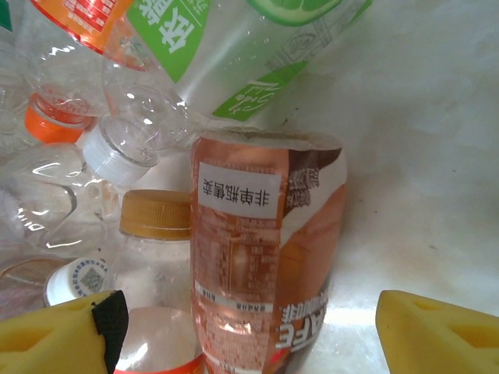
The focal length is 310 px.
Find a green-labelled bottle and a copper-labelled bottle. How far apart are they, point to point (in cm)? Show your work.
Green-labelled bottle: pixel (234, 47), depth ≈ 10.1 cm
Copper-labelled bottle: pixel (265, 265), depth ≈ 9.7 cm
Gap across the image ≈ 7.2 cm
Depth gap = 10.1 - 9.7 = 0.4 cm
Straight-line distance = sqrt(gap across the image^2 + depth gap^2) = sqrt(7.2^2 + 0.4^2) = 7.2 cm
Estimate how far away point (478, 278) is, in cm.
12.5
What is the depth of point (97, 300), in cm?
8.2
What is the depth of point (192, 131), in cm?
12.1
